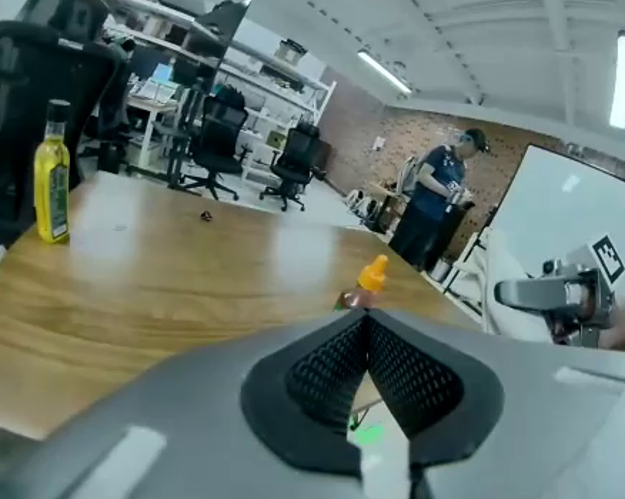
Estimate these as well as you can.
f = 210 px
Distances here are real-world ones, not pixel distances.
What's the length of the vector from the point at (511, 174) to the point at (263, 270)? Roughly is fine. Tell me briefly.
Answer:
About 316 cm.
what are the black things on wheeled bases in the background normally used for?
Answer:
sitting at a desk
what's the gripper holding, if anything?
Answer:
nothing that I can see
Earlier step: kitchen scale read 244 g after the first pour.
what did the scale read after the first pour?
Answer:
The scale read 244 g.
Give me the depth of the point at (169, 235). Roughly is fine. Tell me briefly.
Answer:
41 cm or so.
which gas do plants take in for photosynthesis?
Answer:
carbon dioxide
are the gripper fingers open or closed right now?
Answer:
The gripper looks closed, with the finger tips together.
